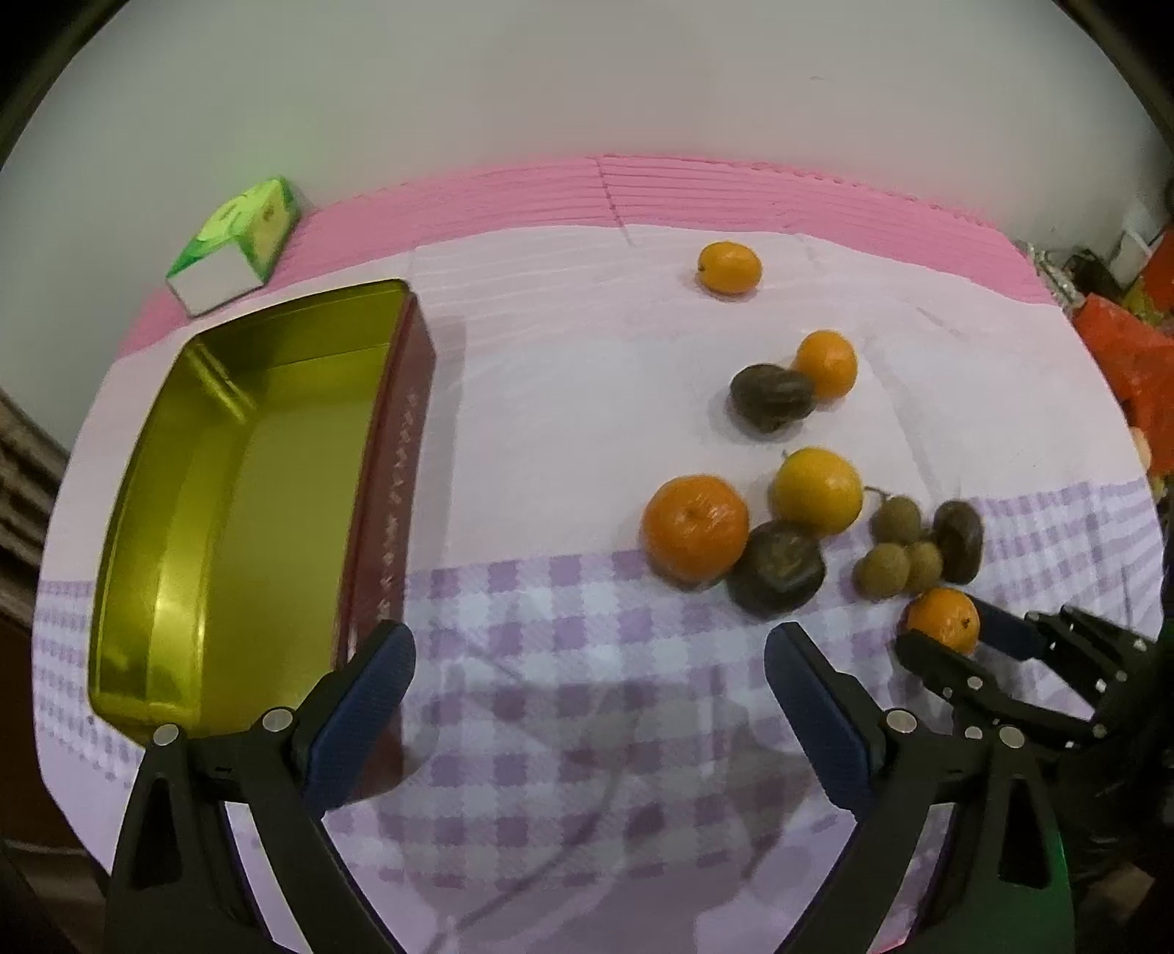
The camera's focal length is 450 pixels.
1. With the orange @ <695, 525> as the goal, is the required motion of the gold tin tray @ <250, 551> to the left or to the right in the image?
right
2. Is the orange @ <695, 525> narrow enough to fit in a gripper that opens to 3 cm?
no
